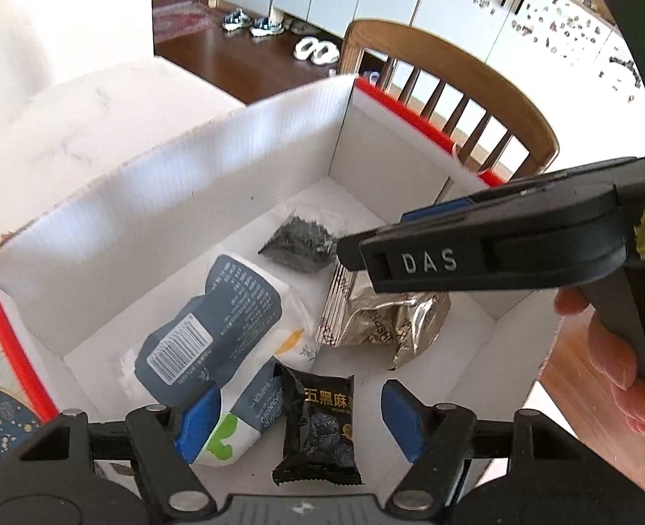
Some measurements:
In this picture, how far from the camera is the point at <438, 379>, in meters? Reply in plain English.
From where the picture was taken, the point at <438, 379> is about 0.260 m away.

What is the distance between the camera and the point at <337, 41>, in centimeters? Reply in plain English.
In this image, the depth of the point at <337, 41> is roughly 200.6 cm.

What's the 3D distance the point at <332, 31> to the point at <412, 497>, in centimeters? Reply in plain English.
The 3D distance between the point at <332, 31> and the point at <412, 497> comes to 233.8 cm.

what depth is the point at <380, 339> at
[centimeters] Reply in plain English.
The distance between the lens and the point at <380, 339> is 24.6 cm.

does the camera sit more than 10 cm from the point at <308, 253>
Yes.

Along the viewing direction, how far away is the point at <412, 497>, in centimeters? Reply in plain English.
The point at <412, 497> is at a depth of 5.8 cm.

